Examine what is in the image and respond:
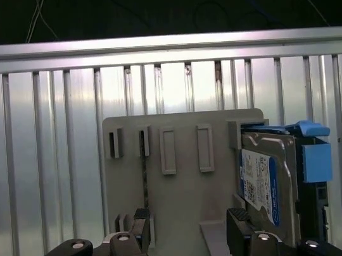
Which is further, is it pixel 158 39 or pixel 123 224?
pixel 158 39

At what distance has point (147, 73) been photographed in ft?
1.079

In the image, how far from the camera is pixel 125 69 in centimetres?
33.5

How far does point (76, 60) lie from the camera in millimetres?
327

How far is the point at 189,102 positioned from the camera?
1.085 ft

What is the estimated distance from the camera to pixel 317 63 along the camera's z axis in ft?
1.086

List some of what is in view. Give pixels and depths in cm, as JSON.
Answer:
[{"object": "disk", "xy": [266, 185], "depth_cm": 22.8}]

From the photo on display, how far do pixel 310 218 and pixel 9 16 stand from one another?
1410mm

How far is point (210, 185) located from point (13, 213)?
25.9 cm

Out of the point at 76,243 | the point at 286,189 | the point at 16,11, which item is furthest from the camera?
the point at 16,11

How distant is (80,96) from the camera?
32.8 centimetres

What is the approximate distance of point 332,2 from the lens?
45.52 inches

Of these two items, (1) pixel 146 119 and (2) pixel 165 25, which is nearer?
(1) pixel 146 119

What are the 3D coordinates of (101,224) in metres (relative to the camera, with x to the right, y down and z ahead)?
(-0.090, 0.126, 0.331)

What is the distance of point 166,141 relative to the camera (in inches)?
12.37

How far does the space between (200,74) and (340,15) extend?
48.10 inches

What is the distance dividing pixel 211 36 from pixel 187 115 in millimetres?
110

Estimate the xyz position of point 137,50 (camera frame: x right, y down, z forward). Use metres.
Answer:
(-0.045, -0.103, 0.332)
